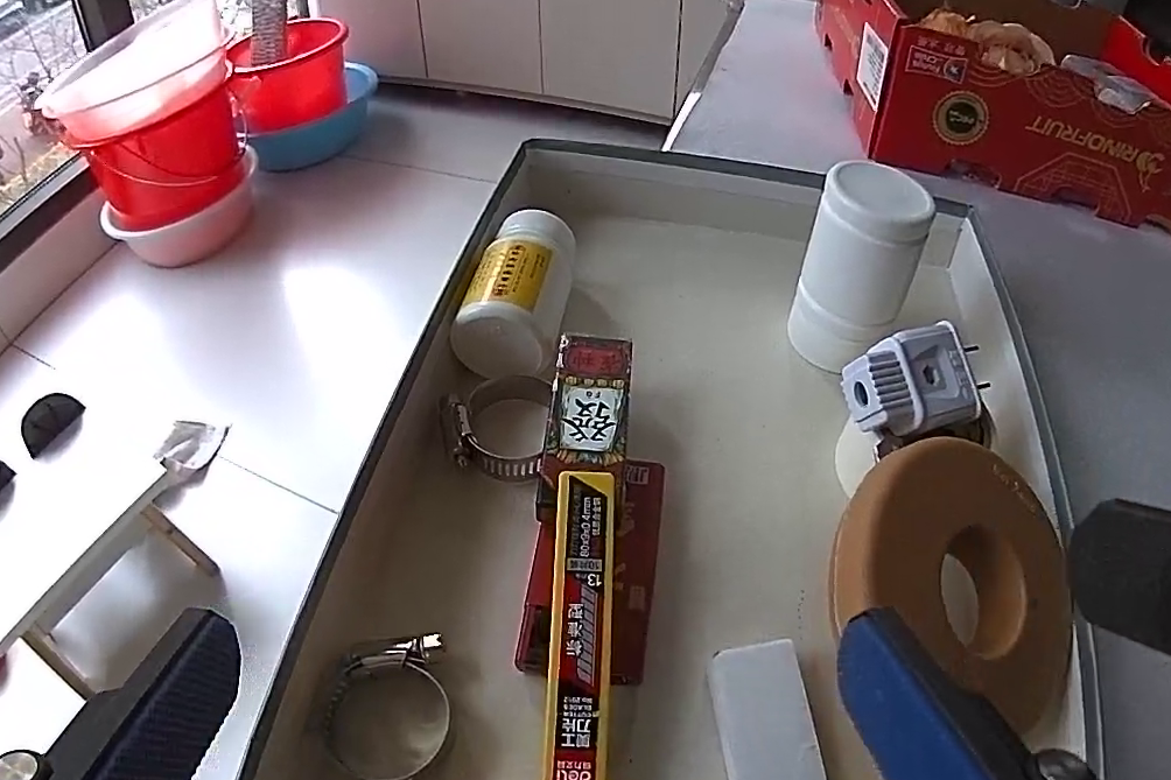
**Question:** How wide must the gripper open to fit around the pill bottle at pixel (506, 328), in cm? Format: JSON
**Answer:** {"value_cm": 3.3}

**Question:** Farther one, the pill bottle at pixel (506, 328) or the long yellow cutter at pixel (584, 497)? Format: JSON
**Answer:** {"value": "pill bottle"}

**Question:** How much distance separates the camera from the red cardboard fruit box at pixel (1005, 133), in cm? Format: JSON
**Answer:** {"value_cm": 31.7}

